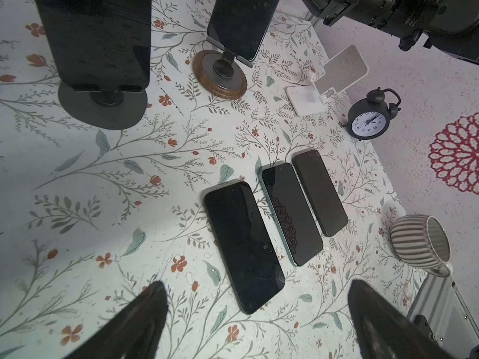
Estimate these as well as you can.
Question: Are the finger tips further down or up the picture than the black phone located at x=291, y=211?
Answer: down

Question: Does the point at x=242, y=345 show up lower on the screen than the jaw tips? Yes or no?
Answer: yes

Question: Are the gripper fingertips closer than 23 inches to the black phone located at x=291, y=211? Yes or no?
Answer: yes

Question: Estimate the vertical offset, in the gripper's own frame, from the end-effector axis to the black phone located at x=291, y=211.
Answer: 4.1 inches down

